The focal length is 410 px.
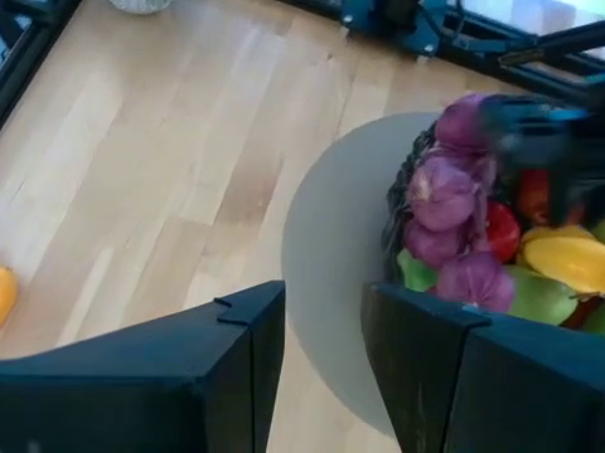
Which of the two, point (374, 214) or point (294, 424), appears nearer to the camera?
point (294, 424)

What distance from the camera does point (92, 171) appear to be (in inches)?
16.32

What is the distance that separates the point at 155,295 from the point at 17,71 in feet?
0.952

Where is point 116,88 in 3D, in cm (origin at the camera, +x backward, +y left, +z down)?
(-45.3, 21.1, -15.6)

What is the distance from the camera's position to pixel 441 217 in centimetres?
30.4

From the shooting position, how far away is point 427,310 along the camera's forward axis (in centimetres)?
7.3

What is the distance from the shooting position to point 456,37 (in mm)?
519

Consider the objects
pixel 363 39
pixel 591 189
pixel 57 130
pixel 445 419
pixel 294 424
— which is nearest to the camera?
pixel 445 419

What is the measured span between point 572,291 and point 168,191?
0.392 metres

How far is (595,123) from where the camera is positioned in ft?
0.839

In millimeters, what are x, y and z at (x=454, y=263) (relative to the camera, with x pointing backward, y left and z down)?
(-300, -110, 27)

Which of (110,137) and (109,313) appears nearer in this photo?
(109,313)

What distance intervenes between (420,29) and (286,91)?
0.187 meters

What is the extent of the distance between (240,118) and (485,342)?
17.62 inches

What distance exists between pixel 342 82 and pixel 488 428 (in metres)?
0.505

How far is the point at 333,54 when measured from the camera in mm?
528

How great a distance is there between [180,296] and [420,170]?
24.6 cm

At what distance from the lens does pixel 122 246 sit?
394 millimetres

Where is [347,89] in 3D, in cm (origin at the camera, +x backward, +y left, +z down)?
(-51.2, -5.5, -17.1)

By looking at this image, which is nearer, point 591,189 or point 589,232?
point 591,189

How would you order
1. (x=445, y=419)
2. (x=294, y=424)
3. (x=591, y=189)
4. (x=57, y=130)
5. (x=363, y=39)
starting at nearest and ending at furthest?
(x=445, y=419) < (x=591, y=189) < (x=294, y=424) < (x=57, y=130) < (x=363, y=39)

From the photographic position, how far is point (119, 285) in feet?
1.249

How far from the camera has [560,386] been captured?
0.045 metres
